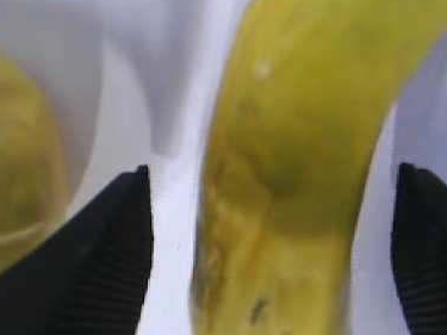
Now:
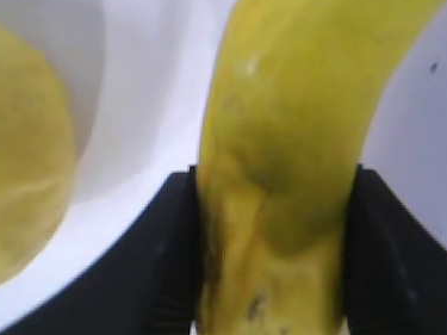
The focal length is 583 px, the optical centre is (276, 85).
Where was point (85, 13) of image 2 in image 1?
[79, 22]
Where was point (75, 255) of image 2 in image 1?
hidden
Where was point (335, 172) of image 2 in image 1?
moved
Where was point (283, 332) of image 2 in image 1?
moved
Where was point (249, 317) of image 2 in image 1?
moved
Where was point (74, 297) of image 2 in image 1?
on the gripper
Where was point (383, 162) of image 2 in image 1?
hidden
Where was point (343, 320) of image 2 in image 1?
moved
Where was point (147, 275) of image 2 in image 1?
on the gripper
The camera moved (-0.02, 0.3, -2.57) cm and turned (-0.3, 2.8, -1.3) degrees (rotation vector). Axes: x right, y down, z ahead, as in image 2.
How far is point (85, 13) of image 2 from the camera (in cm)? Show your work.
Same point in image 1: (79, 22)
Lens distortion: small
With the camera's turn undone = (79, 22) rotated by (0.3, -2.8, 1.3) degrees = (48, 13)
Parallax in x = 48 - 85 = -37 px
Pixels from centre = 48 - 276 = -228 px
Depth = (focal length · move right - pixels from centre · move ahead) / parallax = (583 · (-0.02) - (-228) · (-2.57)) / (-37) = (-11.66 - 585.96) / (-37) = -597.62 / (-37) = 16.2 cm
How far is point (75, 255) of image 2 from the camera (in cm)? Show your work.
Same point in image 1: hidden, so can't triangulate
Estimated depth ≈ 18.3 cm
